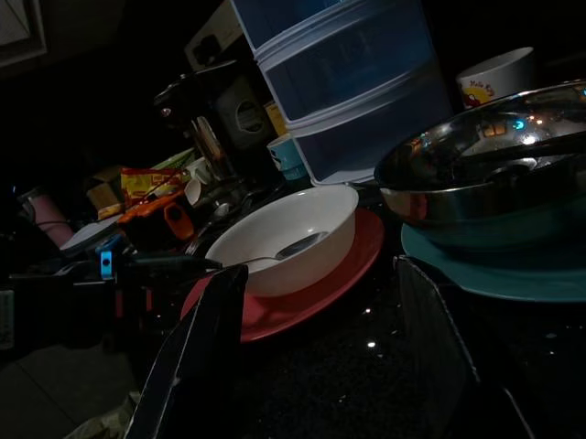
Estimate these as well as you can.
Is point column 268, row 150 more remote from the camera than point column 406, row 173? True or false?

True.

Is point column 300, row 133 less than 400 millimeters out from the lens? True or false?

False.

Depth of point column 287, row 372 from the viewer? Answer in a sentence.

Looking through the camera, point column 287, row 372 is about 255 millimeters away.

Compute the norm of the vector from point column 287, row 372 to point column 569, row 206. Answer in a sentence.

The real-world distance between point column 287, row 372 and point column 569, row 206 is approximately 196 millimeters.

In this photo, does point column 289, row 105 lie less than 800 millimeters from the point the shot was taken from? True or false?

True.

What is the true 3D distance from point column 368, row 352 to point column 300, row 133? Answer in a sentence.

The direct distance between point column 368, row 352 and point column 300, row 133 works out to 350 millimeters.

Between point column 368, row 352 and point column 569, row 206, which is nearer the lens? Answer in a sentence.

Checking point column 569, row 206 against point column 368, row 352, the one with less depth is point column 569, row 206.

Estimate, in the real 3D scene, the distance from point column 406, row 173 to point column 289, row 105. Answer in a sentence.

The vector from point column 406, row 173 to point column 289, row 105 has a length of 270 millimeters.

